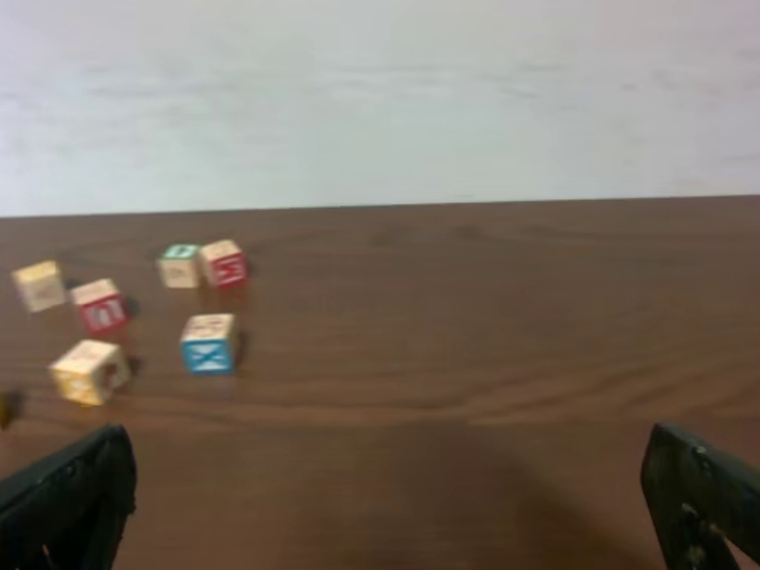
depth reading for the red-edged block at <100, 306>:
40.3 centimetres
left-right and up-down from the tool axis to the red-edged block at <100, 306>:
left by 22.3 centimetres / down by 11.3 centimetres
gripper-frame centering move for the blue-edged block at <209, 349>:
left by 12.0 centimetres / down by 11.9 centimetres
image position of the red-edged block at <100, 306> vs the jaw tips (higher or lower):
higher
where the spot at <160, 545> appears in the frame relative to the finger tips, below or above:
below
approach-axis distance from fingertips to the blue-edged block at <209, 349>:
23.3 centimetres
